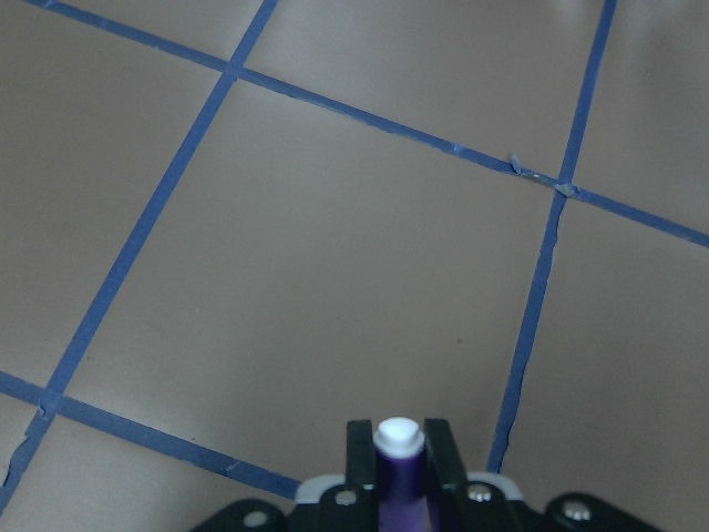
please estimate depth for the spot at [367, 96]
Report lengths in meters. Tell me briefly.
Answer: 0.367 meters from the camera.
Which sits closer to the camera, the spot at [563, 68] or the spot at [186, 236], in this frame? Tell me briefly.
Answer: the spot at [186, 236]
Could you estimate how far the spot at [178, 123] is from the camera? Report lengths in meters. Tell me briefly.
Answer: 0.344 meters from the camera.
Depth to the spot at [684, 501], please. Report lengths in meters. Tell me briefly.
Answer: It's about 0.297 meters away.
